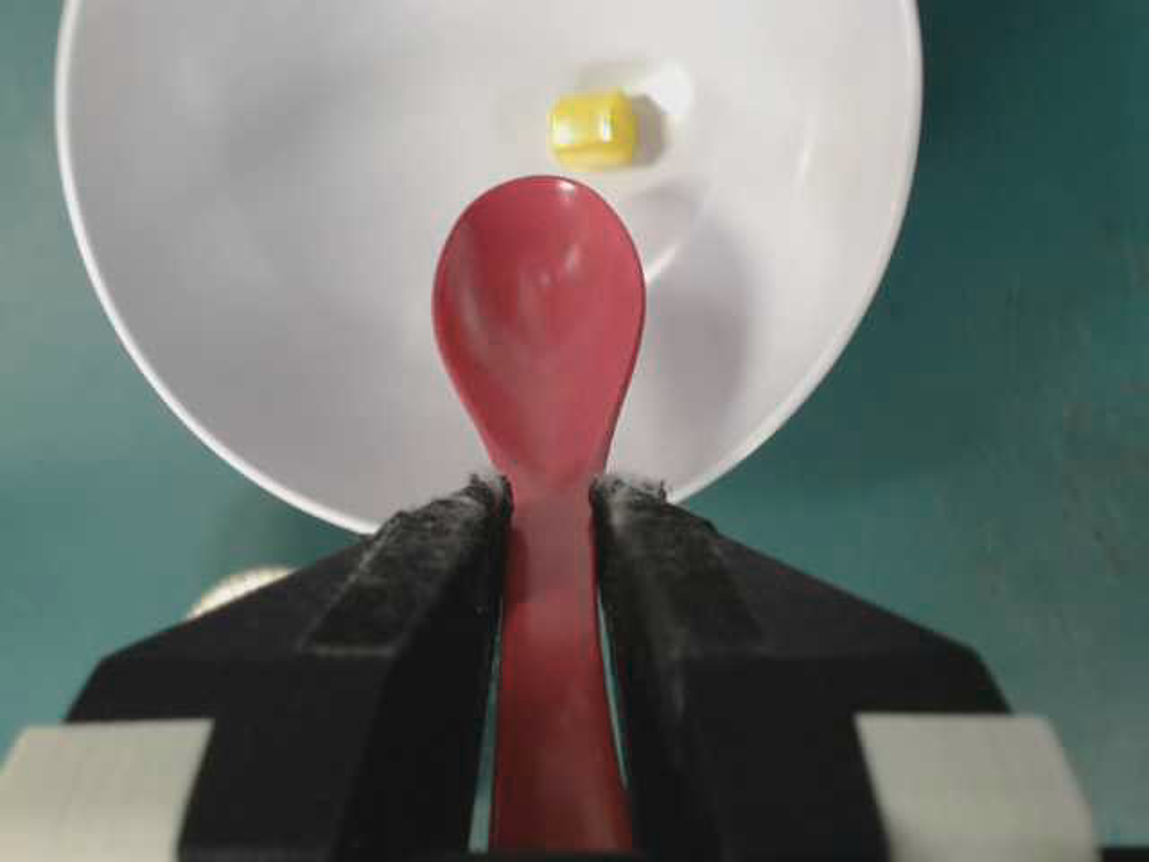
- the tiny bright yellow hexagonal block at (593, 124), width
- around 0.017 meters
- Give me the range from the camera to the round glossy white bowl at (273, 160).
- around 0.237 meters
- Can you tell how far the tiny bright yellow hexagonal block at (593, 124) is from the camera?
- around 0.230 meters
